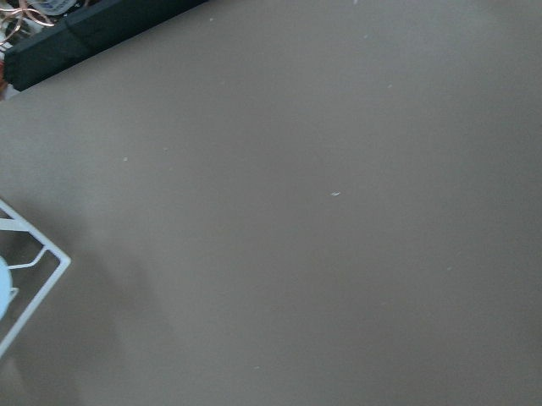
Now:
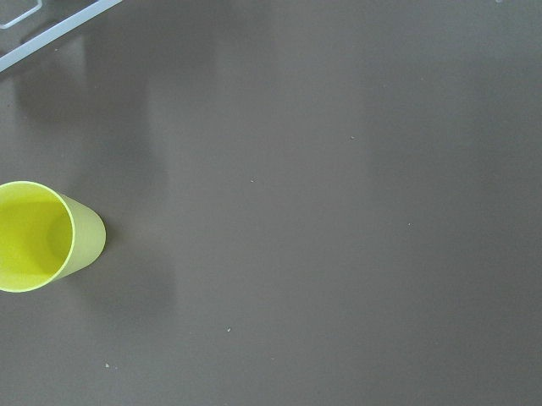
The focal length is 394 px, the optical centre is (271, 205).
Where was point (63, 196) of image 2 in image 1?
out of view
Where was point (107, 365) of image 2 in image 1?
out of view
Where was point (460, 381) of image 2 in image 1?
out of view
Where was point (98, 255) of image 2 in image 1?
out of view
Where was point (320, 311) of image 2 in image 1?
out of view
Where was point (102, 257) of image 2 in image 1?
out of view
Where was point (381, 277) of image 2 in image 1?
out of view
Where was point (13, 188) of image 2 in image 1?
out of view
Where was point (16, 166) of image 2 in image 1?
out of view
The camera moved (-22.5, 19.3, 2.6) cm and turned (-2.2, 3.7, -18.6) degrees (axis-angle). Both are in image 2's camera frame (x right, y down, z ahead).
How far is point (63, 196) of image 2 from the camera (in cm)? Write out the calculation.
Same point in image 1: out of view, so can't triangulate
Estimated depth ≈ 28.1 cm
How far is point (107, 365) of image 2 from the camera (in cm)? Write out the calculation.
Same point in image 1: out of view, so can't triangulate
Estimated depth ≈ 34.1 cm
